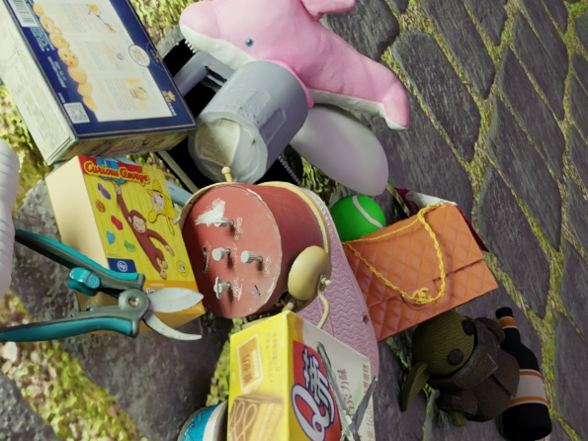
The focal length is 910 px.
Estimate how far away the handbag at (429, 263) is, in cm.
93.7
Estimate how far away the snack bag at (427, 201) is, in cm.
109.6
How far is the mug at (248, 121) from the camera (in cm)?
83.9
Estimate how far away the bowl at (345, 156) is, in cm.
100.2
